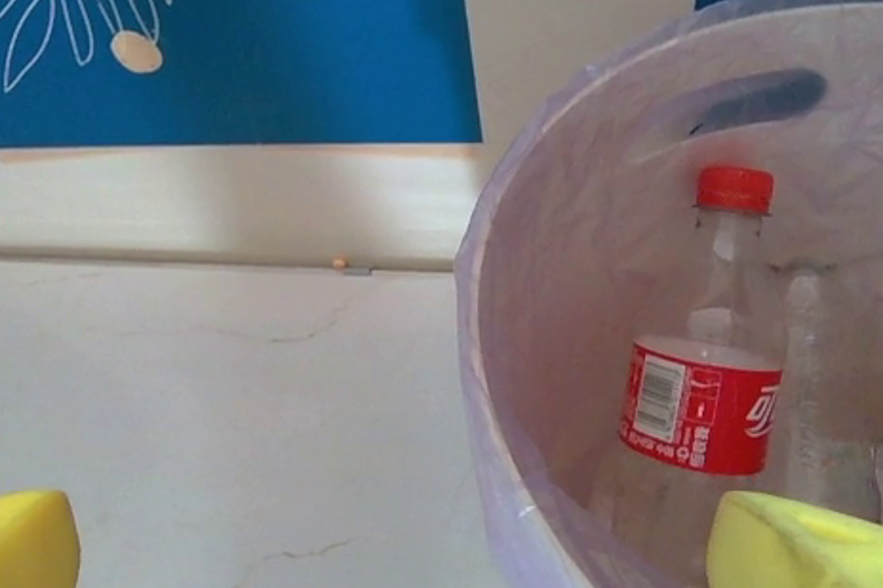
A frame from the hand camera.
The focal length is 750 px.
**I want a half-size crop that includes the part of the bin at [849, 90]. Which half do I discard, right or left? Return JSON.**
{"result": "left"}

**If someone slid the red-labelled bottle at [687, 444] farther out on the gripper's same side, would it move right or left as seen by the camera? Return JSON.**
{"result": "right"}

